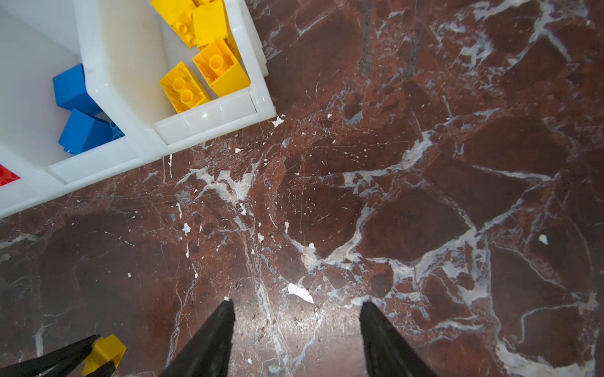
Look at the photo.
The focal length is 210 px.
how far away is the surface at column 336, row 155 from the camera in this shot 204 millimeters
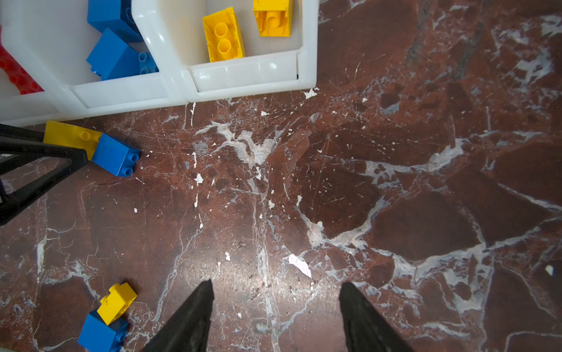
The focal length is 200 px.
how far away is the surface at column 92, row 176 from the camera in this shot 235 millimeters
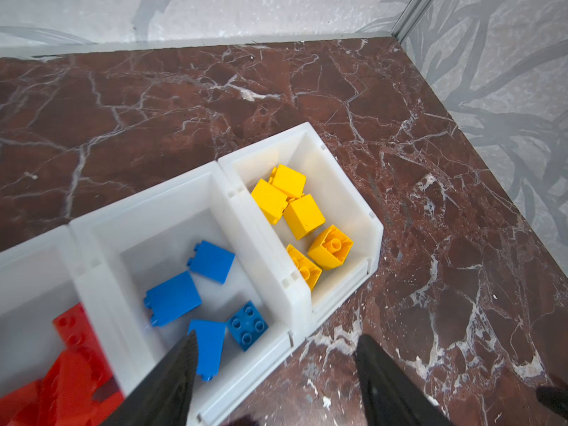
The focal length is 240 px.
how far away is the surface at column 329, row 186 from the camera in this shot 284 millimeters
